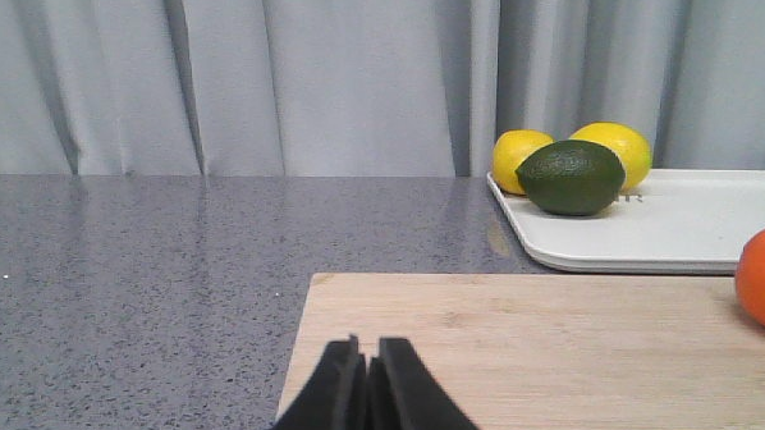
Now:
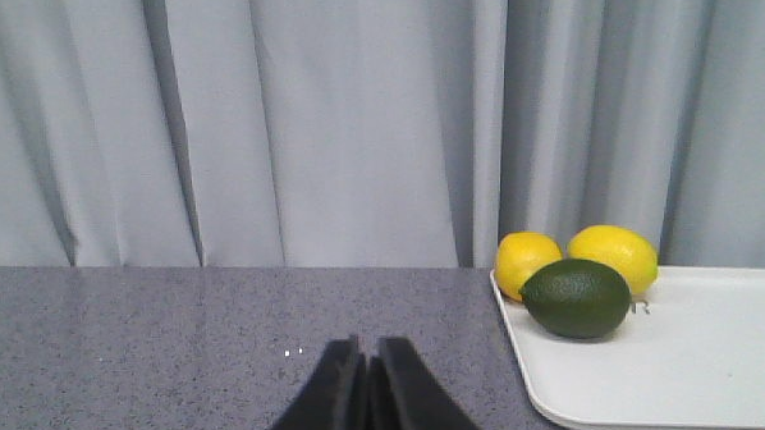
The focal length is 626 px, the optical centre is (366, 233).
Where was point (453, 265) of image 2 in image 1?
[451, 174]
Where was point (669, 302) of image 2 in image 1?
[662, 194]
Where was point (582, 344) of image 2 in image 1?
[577, 220]
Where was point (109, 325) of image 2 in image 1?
[112, 212]
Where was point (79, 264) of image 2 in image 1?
[82, 172]
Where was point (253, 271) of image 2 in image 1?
[254, 179]
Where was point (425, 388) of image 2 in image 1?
on the gripper
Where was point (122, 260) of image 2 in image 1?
[124, 168]
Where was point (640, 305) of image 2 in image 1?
[633, 197]
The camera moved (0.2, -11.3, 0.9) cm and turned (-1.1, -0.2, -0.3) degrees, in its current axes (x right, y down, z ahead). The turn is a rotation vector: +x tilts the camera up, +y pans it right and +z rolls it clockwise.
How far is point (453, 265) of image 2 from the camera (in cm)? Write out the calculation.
Same point in image 1: (451, 174)
Lens distortion: small
With the camera's turn undone = (451, 174) rotated by (1.1, 0.2, 0.3) degrees = (454, 162)
Shift in y = 162 - 265 = -103 px
Pixels from centre = 162 - 233 = -71 px
Depth = (focal length · move down - pixels from centre · move ahead) / shift = (626 · (-11.3) - (-71) · 0.9) / (-103) = (-7073.8 - (-63.9)) / (-103) = -7009.9 / (-103) = 68.1 cm
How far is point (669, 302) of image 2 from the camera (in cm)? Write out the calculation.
Same point in image 1: (662, 194)
Lens distortion: small
With the camera's turn undone = (662, 194) rotated by (1.1, 0.2, 0.3) degrees = (665, 183)
Shift in y = 183 - 302 = -119 px
Pixels from centre = 183 - 233 = -50 px
Depth = (focal length · move down - pixels from centre · move ahead) / shift = (626 · (-11.3) - (-50) · 0.9) / (-119) = (-7073.8 - (-45)) / (-119) = -7028.8 / (-119) = 59.1 cm
